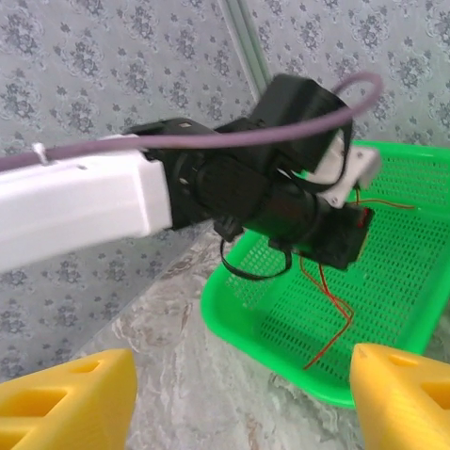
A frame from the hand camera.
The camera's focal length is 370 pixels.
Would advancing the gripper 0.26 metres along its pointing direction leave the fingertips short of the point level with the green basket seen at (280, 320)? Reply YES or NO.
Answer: YES.
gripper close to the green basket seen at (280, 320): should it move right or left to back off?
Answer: Left.
